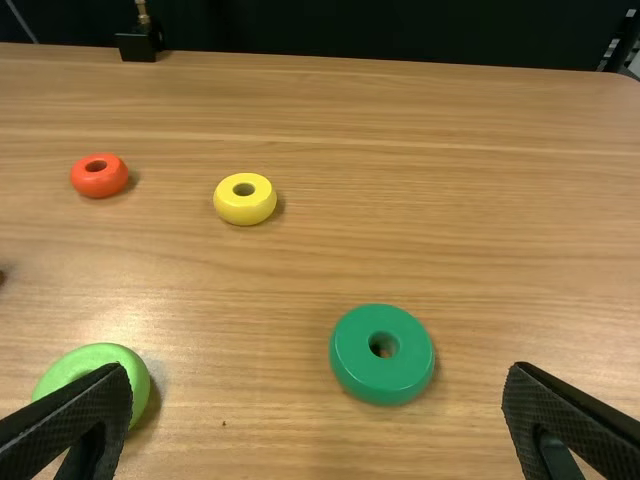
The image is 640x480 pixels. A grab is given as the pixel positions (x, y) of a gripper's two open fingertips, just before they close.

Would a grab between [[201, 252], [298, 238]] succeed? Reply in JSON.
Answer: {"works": false, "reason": "misses"}

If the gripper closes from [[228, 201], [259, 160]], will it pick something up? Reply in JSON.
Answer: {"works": false, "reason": "finger_hits_object"}

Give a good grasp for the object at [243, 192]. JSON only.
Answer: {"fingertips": [[202, 209], [289, 201]]}

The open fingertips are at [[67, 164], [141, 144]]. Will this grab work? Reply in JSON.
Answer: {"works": false, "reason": "misses"}

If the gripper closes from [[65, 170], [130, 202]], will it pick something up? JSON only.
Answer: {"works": true}

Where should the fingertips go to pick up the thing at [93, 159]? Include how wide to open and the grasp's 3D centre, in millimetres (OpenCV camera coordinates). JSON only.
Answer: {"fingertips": [[60, 194], [141, 170]], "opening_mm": 65, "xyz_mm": [-178, -50, 325]}

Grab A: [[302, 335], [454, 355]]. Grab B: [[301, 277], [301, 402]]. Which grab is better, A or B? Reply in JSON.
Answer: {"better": "A", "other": "misses"}

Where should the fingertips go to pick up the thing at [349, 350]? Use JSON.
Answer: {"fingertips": [[314, 336], [448, 386]]}

